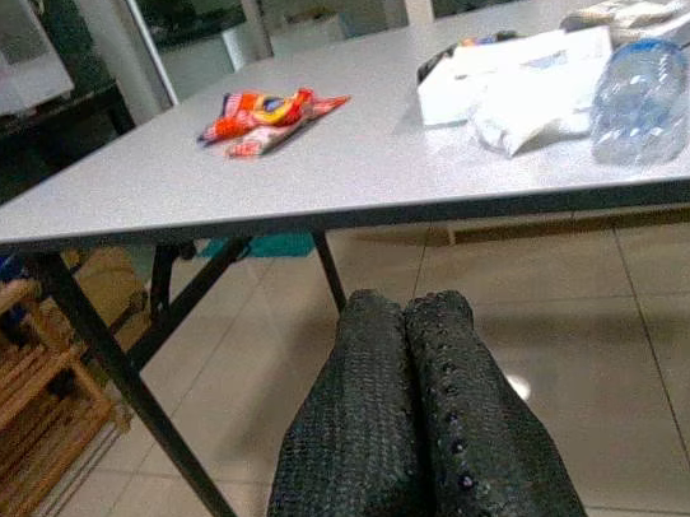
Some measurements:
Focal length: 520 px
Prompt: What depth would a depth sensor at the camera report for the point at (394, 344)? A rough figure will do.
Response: About 8 centimeters.

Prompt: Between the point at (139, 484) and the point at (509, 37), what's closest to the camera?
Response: The point at (509, 37).

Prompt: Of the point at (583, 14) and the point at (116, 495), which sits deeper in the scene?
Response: The point at (116, 495).

